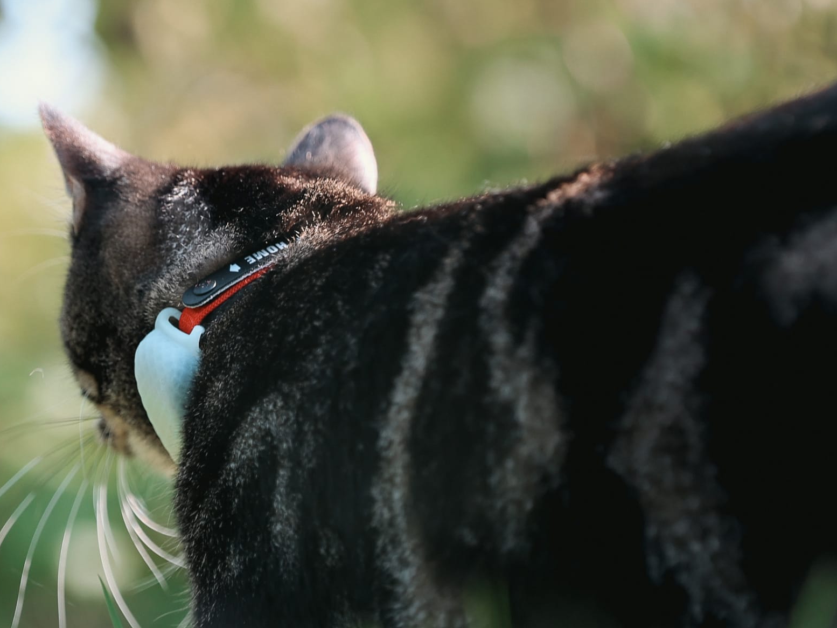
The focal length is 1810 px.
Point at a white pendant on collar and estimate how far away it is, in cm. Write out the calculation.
Position in the image: (167, 375)
Edges: (169, 307), (172, 459)
Size in the image = √((172 − 169)² + (459 − 307)²) = 152 px
True size ≈ 4.6 cm
Distance from the camera = focal length × true size ÷ size in the image = 1810 × 4.6 ÷ 152 = 54.8 cm
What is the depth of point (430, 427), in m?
0.455
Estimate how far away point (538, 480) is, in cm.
43.7
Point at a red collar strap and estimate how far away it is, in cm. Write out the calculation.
Position in the image: (228, 282)
Edges: (178, 323), (292, 237)
Size in the image = √((292 − 178)² + (323 − 237)²) = 143 px
True size ≈ 4.3 cm
Distance from the camera = focal length × true size ÷ size in the image = 1810 × 4.3 ÷ 143 = 54.4 cm
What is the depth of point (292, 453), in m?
0.481
